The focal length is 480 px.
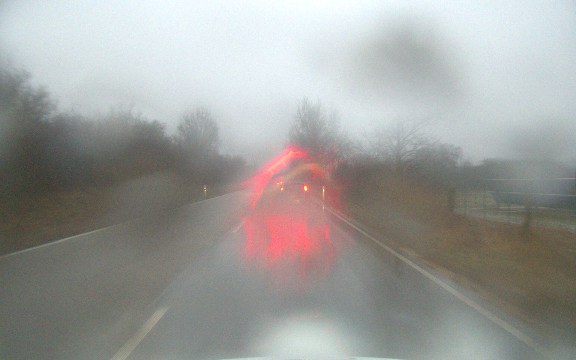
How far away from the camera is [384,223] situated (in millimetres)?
16108

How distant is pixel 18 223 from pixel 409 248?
11715 mm

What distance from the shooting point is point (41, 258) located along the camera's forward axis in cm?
907

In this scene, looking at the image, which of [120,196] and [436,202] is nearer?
[436,202]

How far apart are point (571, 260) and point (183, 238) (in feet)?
30.3

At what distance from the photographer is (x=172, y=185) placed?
134 feet

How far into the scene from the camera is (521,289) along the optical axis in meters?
6.86

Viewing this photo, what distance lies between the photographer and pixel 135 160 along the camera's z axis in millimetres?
31860

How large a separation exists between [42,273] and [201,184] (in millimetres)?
30241

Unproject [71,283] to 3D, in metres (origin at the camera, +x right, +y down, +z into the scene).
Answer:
(-3.25, 1.48, 7.11)

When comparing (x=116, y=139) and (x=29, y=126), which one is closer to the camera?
(x=29, y=126)

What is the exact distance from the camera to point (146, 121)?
36.6 metres

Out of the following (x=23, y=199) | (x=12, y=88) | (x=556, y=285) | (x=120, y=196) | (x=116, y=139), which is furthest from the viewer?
(x=116, y=139)

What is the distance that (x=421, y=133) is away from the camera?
97.3 ft

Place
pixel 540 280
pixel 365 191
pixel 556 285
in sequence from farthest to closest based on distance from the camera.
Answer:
1. pixel 365 191
2. pixel 540 280
3. pixel 556 285

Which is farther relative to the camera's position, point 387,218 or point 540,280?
point 387,218

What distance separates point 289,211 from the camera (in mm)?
22648

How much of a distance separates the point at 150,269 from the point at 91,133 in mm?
20543

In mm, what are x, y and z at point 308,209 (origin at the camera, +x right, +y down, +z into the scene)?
(728, 1466, 22643)

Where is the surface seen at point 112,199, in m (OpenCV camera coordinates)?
(-9.25, 1.12, 24.83)

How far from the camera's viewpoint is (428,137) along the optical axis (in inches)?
1148

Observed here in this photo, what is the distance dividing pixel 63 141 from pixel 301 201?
11651 mm

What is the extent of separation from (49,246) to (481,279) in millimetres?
9030
